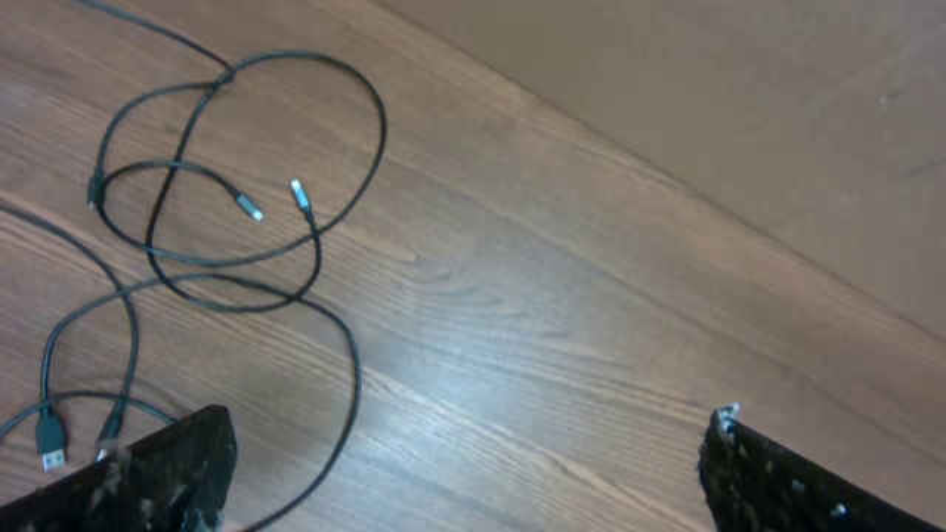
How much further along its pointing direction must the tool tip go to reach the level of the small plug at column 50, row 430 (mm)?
It's 210 mm.
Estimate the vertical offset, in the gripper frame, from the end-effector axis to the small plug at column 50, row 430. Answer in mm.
It's 211 mm down in the gripper's frame.
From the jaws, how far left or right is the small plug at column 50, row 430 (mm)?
Approximately 336 mm to the left.
